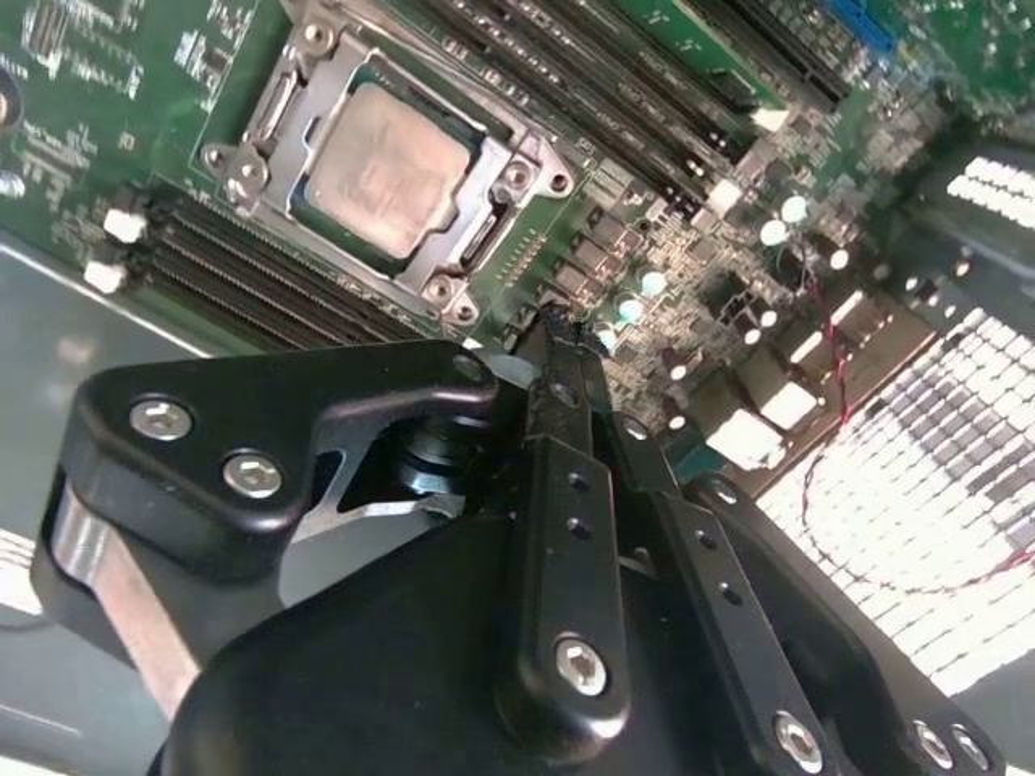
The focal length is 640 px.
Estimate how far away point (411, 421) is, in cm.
10.6
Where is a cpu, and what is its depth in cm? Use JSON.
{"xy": [390, 170], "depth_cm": 19.6}
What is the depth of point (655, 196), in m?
0.208
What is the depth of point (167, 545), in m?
0.066
